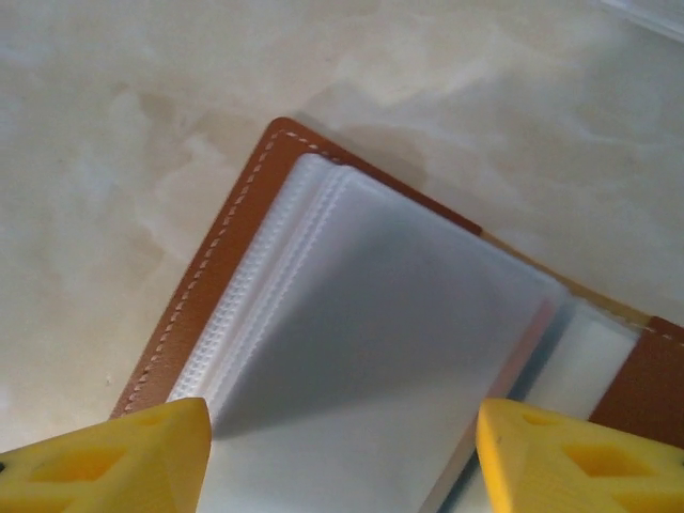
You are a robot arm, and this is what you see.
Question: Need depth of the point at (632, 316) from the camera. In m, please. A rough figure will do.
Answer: 0.11 meters

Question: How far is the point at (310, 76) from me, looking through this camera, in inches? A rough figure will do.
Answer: 4 inches

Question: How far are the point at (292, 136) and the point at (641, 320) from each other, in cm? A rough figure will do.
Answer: 10 centimeters

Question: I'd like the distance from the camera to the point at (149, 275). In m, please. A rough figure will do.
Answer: 0.11 meters

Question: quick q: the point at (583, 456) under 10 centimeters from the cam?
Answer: yes

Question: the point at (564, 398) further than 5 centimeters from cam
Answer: yes

